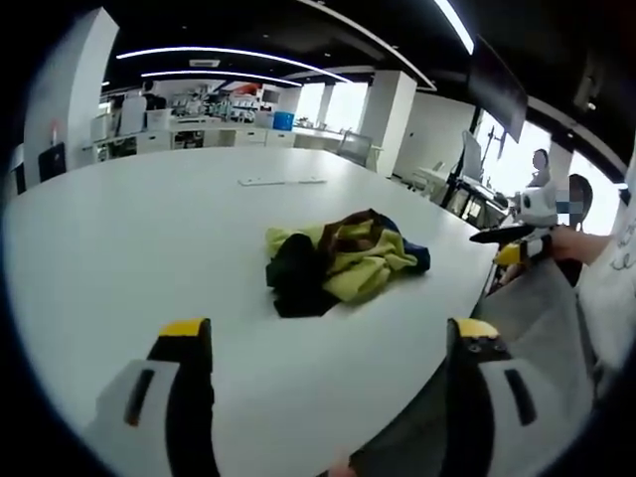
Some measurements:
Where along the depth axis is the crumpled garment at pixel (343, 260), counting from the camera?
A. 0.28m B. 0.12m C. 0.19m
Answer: A
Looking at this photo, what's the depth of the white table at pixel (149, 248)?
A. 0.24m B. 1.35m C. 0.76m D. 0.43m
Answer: A
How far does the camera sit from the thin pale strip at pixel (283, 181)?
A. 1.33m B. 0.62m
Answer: B
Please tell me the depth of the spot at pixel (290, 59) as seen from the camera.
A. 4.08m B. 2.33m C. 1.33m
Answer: A
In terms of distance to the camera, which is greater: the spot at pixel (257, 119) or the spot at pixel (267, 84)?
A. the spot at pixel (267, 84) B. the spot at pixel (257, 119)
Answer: A
